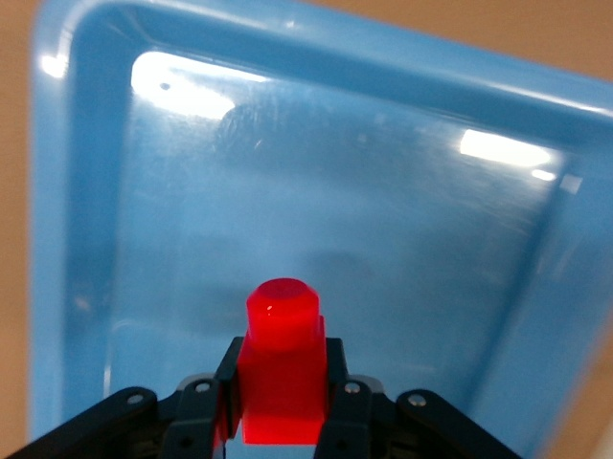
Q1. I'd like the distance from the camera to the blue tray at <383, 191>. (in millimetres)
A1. 183 mm

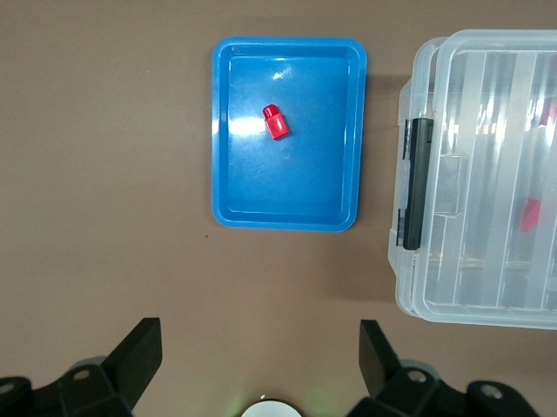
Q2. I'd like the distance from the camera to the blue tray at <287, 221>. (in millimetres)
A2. 623 mm

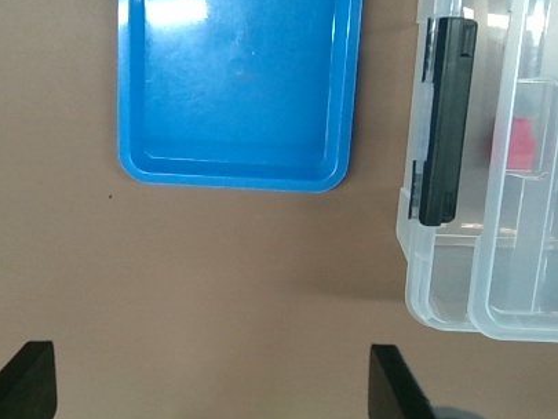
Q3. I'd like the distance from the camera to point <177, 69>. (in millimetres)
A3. 600 mm

